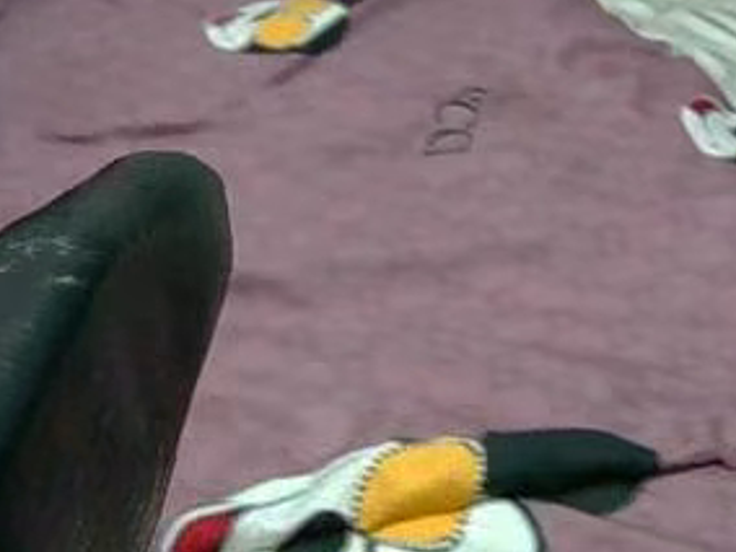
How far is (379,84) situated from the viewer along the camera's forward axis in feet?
1.978

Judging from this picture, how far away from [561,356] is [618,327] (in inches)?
1.01

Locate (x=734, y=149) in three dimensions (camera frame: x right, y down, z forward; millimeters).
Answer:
(181, -62, 501)

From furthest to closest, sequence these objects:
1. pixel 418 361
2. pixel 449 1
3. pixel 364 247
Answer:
pixel 449 1 → pixel 364 247 → pixel 418 361

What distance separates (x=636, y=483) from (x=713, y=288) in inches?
4.03

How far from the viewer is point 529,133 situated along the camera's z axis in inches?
20.72

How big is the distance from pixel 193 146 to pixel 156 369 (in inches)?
18.85

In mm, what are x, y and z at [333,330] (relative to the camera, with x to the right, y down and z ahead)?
(-12, 19, 390)

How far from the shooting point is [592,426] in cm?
32.9

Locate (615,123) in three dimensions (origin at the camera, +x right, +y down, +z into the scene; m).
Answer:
(0.127, -0.078, 0.528)

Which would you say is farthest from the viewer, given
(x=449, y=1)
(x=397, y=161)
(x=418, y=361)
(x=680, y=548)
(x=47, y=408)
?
(x=449, y=1)

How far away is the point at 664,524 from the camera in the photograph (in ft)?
0.958

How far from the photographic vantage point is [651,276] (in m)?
0.394

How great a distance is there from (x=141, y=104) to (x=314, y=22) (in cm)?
14.5

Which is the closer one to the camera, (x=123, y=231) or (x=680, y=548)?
(x=123, y=231)

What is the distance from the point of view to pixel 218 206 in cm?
10.5

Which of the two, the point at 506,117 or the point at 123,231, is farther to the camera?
the point at 506,117

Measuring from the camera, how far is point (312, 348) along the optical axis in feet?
1.254

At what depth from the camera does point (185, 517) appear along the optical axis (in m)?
0.319

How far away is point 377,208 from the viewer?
469mm

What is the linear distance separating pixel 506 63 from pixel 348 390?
0.313m

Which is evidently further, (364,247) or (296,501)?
(364,247)

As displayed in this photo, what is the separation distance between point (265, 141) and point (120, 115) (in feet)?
0.347
